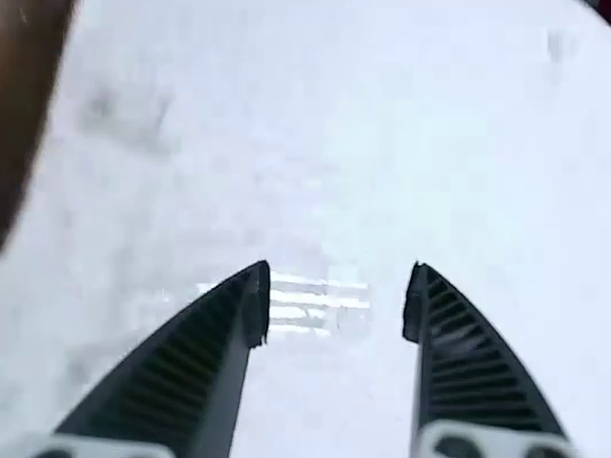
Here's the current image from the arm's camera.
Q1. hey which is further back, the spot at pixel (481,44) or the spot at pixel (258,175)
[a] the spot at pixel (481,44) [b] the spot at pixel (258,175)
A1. [a] the spot at pixel (481,44)

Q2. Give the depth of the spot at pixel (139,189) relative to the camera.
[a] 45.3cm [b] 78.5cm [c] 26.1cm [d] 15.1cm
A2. [c] 26.1cm

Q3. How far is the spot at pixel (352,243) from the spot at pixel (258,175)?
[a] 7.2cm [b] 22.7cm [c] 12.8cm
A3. [a] 7.2cm

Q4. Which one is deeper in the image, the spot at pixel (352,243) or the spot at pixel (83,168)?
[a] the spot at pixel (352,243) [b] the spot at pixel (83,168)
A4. [a] the spot at pixel (352,243)

